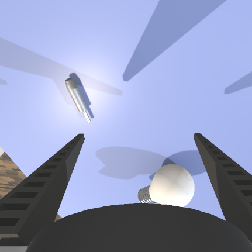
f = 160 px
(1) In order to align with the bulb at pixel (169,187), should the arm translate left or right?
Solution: Right.
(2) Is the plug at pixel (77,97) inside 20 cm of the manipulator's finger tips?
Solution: Yes.
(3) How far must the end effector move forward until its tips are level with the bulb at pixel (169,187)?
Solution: 1.1 cm.
